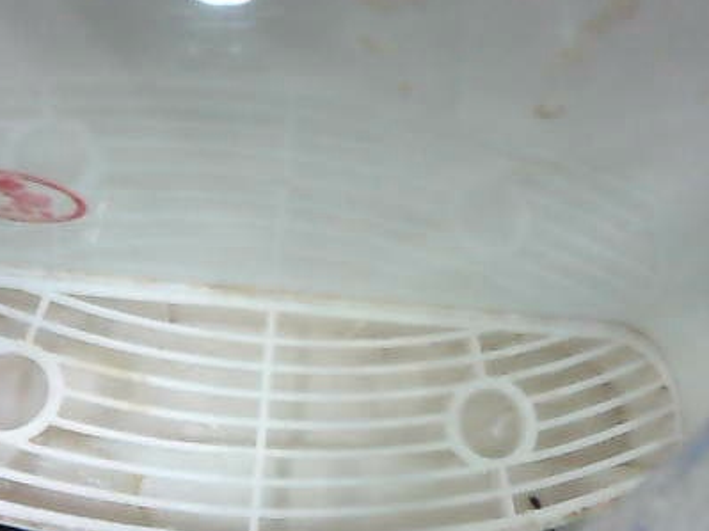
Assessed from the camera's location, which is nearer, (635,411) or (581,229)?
(581,229)

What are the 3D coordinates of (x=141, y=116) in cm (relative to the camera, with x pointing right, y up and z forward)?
(-3.2, 2.3, 12.1)

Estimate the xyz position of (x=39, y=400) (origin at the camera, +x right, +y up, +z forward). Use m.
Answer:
(-0.076, -0.033, 0.196)

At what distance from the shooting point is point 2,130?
12.8 centimetres

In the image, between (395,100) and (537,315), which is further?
(537,315)

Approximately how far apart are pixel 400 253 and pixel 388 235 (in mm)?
11

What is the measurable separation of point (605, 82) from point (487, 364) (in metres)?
0.123

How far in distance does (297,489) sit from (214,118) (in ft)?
0.371

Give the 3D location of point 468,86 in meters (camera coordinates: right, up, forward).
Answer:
(0.015, 0.024, 0.108)

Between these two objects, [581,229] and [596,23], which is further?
[581,229]

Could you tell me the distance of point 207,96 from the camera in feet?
0.377

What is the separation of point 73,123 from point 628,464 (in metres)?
0.167

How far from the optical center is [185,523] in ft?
0.642

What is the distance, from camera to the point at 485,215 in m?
0.151

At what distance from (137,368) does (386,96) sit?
11.9cm

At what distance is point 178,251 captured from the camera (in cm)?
18.2

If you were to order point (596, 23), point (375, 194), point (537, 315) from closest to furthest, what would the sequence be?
point (596, 23) < point (375, 194) < point (537, 315)

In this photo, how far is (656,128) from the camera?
0.381 ft

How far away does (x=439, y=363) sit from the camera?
0.215 metres

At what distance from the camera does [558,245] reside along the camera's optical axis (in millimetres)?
165

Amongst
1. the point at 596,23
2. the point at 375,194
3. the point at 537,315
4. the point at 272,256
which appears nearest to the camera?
the point at 596,23

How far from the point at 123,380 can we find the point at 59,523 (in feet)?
0.115

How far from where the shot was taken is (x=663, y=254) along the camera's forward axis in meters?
0.166
